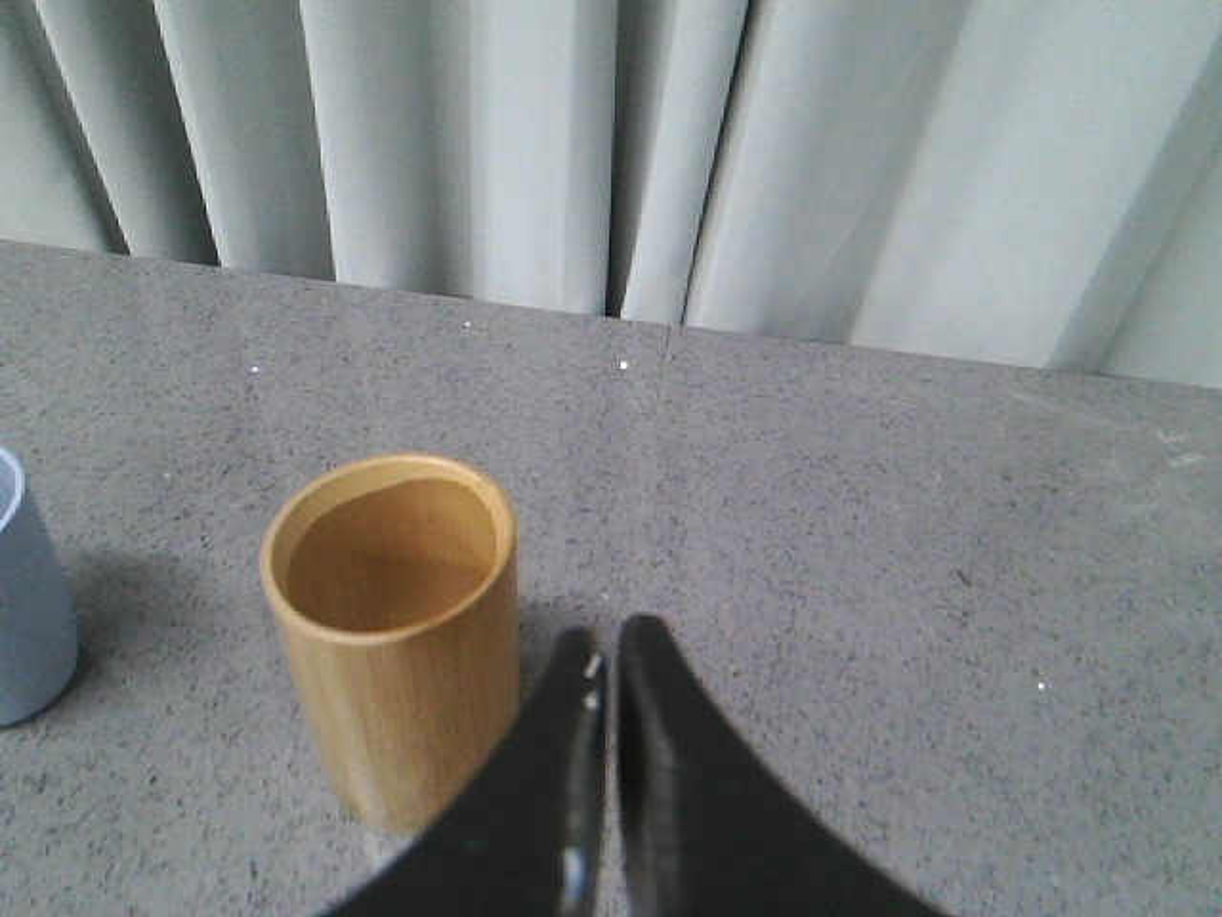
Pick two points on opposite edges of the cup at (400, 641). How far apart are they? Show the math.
Real size ≈ 7.3 cm
Opposite edges: (292, 676), (515, 604)
Apparent size = sqrt((515 - 292)^2 + (676 - 604)^2) = 234 px
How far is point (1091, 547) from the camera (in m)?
0.493
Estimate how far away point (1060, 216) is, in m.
0.547
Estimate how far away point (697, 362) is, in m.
0.596
